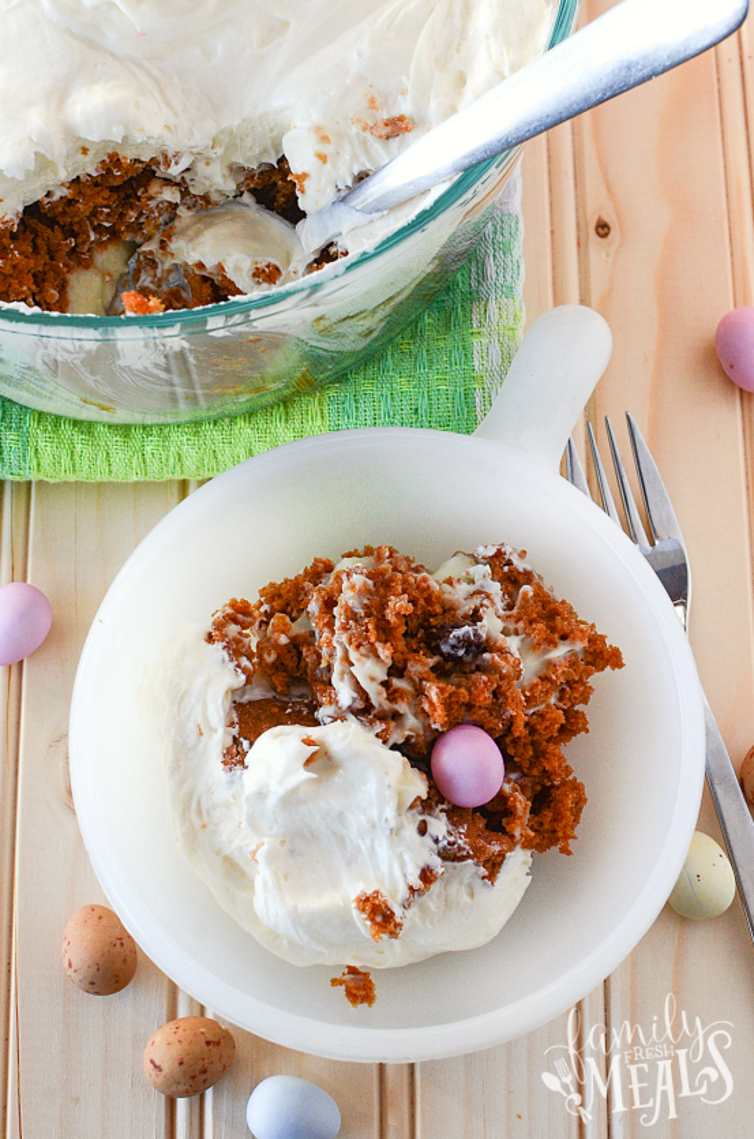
Question: What is the Euclidean distance between the dollop of whipped cream seen at 318,832 and the white candy egg seen at 704,880?
Answer: around 10.1 cm

Question: Is the carrot cake trifle seen at 379,755 less than 14 cm away from where the picture was taken? Return a boolean.
Answer: false

Question: Where along the depth axis is the white candy egg seen at 704,880, counting from the camera?
Answer: around 35.8 cm

Question: Guess how far the dollop of whipped cream seen at 318,832 is from the lens.
Answer: around 31.6 cm

Question: From where the camera is, is the spot at pixel 501,842 the more distant one compared to the spot at pixel 736,891? Return a boolean.
Answer: false

Question: Report the depth value at the speckled candy egg seen at 188,1056.
Answer: around 34.5 cm

Question: depth of the pink candy egg seen at 468,765
Answer: around 31.1 cm

